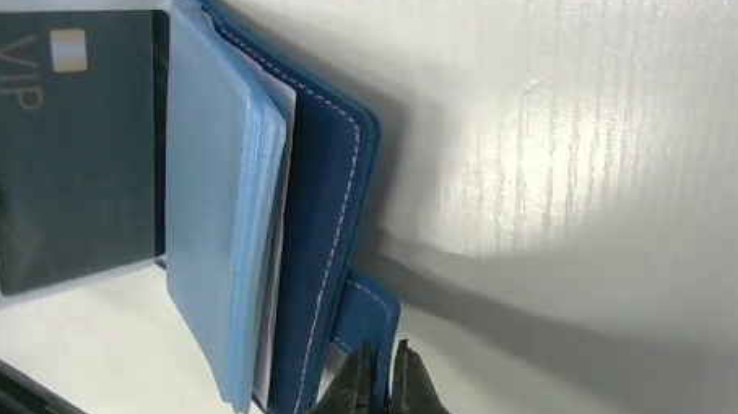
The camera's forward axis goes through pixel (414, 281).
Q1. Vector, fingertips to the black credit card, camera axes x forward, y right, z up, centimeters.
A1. (1.3, -8.5, 7.0)

